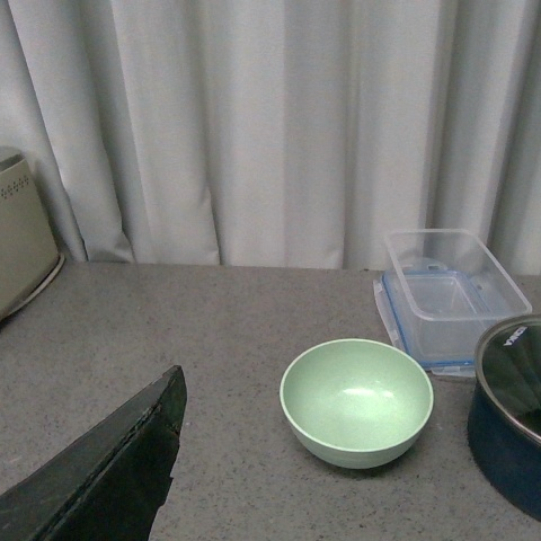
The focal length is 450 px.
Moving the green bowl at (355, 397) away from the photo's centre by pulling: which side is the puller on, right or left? Right.
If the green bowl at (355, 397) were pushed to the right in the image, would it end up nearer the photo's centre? No.
